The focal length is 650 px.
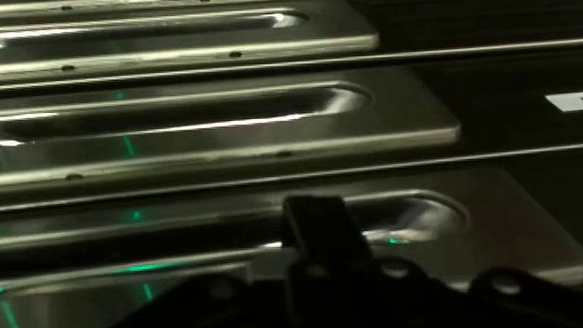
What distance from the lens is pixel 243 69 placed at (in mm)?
310

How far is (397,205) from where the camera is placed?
0.720ft

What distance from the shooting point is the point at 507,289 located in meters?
0.123

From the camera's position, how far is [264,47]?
0.322 m

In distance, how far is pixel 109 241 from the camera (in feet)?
0.645

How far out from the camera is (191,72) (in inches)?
11.95

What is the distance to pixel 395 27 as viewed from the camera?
0.362m

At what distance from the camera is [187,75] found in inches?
11.89

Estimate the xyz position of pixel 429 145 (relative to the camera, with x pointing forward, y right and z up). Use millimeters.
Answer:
(259, 52, 7)

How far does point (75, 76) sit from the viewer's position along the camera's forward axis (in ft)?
0.966
